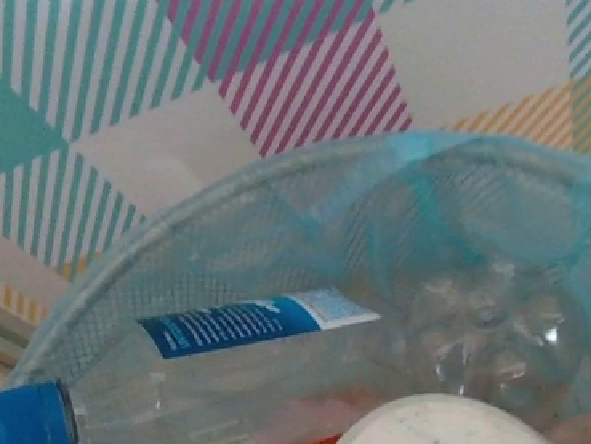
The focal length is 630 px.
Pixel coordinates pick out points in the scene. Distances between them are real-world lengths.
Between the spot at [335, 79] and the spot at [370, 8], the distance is 43 mm.
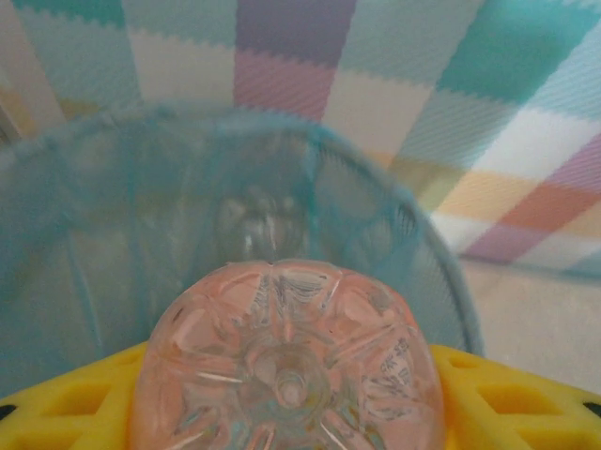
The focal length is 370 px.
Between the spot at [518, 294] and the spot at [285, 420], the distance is 573 mm.
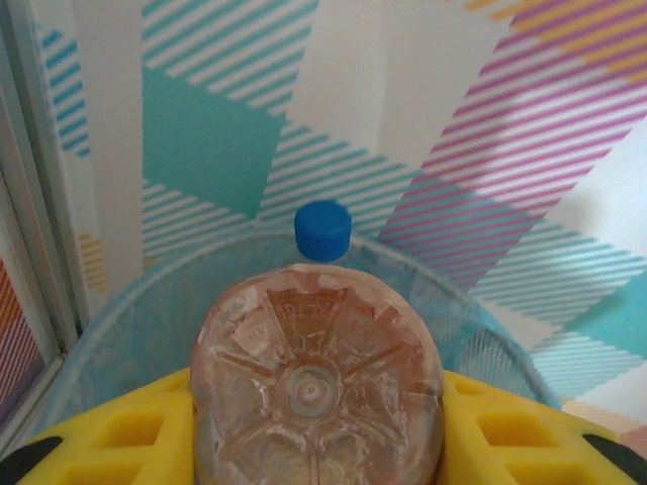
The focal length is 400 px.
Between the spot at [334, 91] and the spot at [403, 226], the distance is 106 mm.
